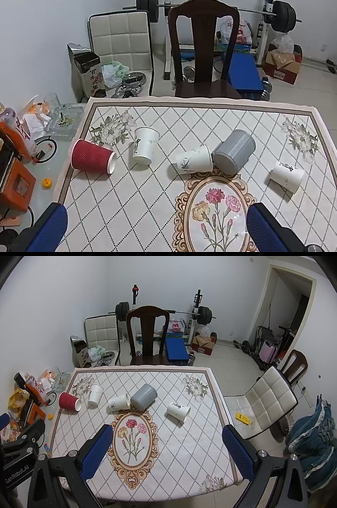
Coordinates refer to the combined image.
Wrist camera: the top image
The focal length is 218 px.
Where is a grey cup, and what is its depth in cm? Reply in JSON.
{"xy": [234, 147], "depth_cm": 53.6}
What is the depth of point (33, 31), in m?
0.747
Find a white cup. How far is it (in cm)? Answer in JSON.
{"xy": [144, 141], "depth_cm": 59.0}
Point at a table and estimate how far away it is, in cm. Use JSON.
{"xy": [125, 229], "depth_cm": 49.5}
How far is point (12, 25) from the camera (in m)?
0.606
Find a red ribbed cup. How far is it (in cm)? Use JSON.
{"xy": [93, 156], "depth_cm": 55.6}
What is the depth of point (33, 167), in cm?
62.9
